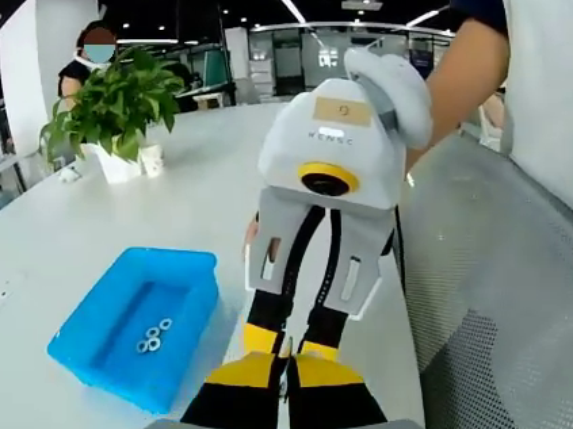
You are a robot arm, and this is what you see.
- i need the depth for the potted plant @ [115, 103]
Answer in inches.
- 19.8 inches.
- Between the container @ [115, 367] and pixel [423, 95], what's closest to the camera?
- Pixel [423, 95].
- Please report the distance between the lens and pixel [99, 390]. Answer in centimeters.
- 18.5 centimeters.
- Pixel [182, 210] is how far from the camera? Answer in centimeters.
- 49.1 centimeters.
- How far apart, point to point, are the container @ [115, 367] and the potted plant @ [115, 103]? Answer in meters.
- 0.527 meters.
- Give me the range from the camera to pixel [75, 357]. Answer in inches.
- 7.5 inches.
